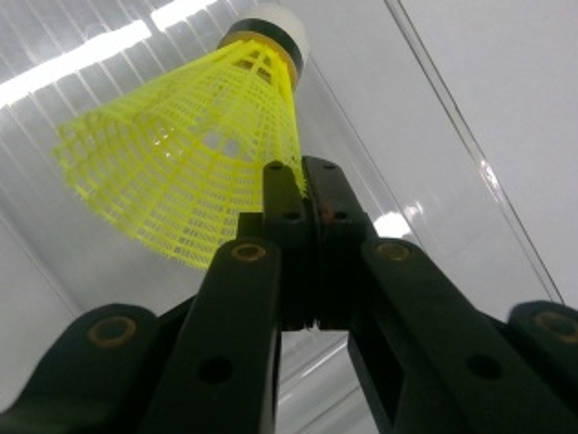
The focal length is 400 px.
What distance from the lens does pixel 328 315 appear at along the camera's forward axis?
8.9cm

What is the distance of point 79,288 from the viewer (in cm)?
17.2

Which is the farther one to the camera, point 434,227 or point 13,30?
point 434,227

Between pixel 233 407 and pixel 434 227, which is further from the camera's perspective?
pixel 434 227

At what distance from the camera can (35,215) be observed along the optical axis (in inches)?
6.55

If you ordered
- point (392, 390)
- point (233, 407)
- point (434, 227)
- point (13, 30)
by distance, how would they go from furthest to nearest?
1. point (434, 227)
2. point (13, 30)
3. point (392, 390)
4. point (233, 407)

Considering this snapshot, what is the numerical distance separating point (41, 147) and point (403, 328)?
0.549ft

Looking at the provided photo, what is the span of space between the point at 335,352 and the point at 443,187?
100 millimetres

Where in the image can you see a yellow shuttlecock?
(192,162)

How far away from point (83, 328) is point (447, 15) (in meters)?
0.213

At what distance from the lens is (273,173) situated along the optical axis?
0.375 ft

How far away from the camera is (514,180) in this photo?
215 millimetres

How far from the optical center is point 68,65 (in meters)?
0.165

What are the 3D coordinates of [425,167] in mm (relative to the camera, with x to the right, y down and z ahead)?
(69, -25, 203)

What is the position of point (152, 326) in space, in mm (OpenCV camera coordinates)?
(-22, 17, 62)

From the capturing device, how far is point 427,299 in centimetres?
6.6

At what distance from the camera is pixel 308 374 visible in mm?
198

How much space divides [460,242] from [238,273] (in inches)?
6.68
